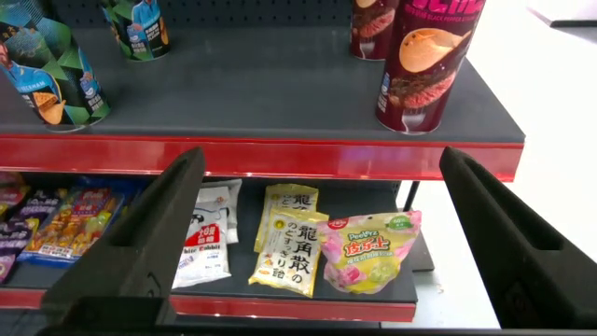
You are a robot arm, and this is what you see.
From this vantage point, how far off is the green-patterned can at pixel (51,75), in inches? 10.7 in
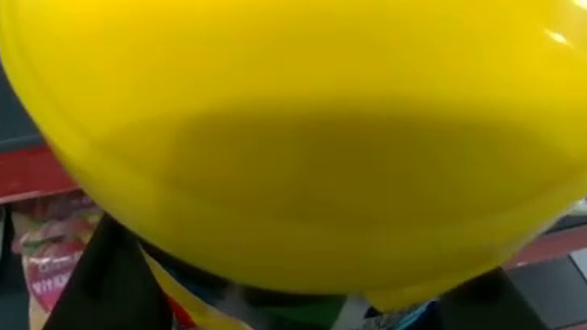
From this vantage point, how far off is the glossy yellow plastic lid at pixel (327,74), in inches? 2.0 in
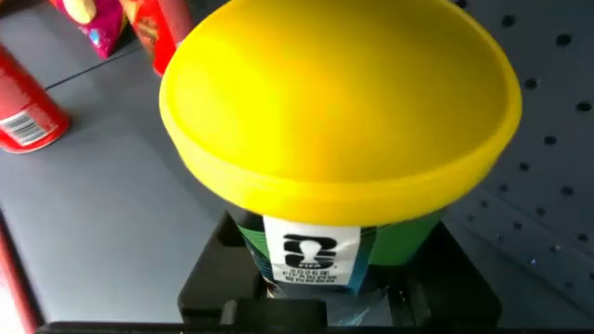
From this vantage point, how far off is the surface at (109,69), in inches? 16.1 in
